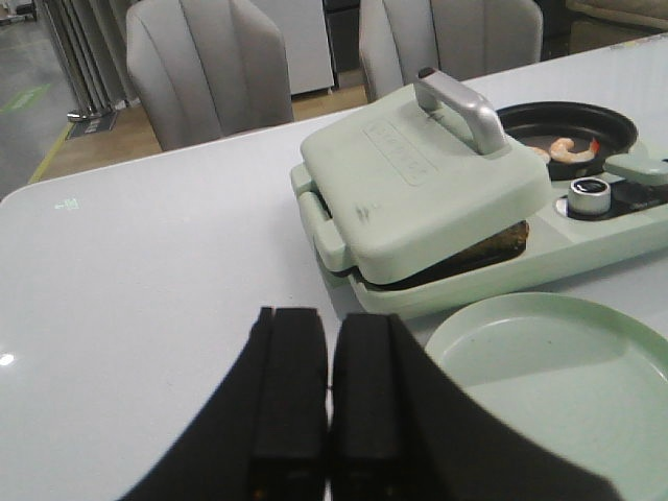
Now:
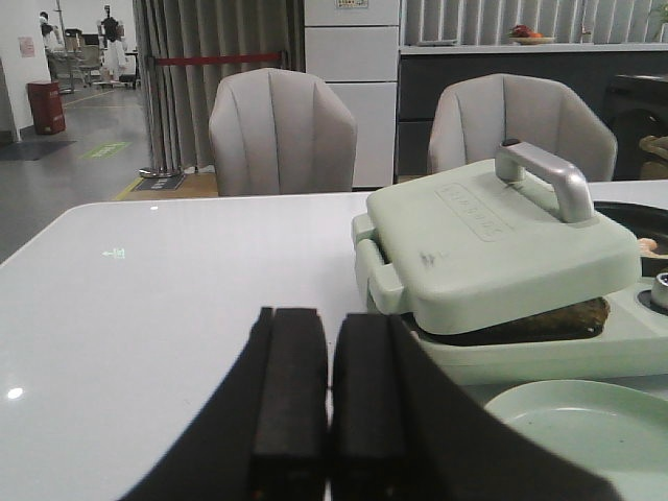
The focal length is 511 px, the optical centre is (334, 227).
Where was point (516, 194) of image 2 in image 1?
[437, 126]
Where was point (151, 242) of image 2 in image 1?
[98, 220]
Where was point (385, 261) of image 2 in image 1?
[327, 214]
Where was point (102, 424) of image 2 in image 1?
[96, 420]
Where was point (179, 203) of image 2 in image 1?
[115, 168]
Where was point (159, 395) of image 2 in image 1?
[141, 381]
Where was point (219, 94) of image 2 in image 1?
[129, 27]
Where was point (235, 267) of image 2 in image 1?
[187, 233]
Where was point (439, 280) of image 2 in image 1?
[375, 235]
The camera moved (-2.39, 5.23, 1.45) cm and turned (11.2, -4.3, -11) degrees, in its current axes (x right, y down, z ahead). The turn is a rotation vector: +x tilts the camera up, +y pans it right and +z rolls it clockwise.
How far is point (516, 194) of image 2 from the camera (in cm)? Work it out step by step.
In image 1: (437, 126)
Lens distortion: small
With the camera's turn undone = (437, 126) rotated by (-11.2, 4.3, 11) degrees = (484, 251)
Shift in y = 251 − 194 = 57 px
Pixels from centre = 251 − 227 = 24 px
Depth = (focal length × move down − pixels from centre × move ahead) ÷ shift = (511 × 5.23 − 24 × 1.45) ÷ 57 = (2672.53 − 34.8) ÷ 57 = 2637.73 ÷ 57 = 46.3 cm
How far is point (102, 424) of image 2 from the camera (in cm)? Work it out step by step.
In image 1: (96, 420)
Lens distortion: small
With the camera's turn undone = (96, 420) rotated by (-11.2, 4.3, 11) degrees = (79, 484)
Shift in y = 484 − 424 = 60 px
Pixels from centre = 484 − 227 = 257 px
Depth = (focal length × move down − pixels from centre × move ahead) ÷ shift = (511 × 5.23 − 257 × 1.45) ÷ 60 = (2672.53 − 372.65) ÷ 60 = 2299.88 ÷ 60 = 38.3 cm
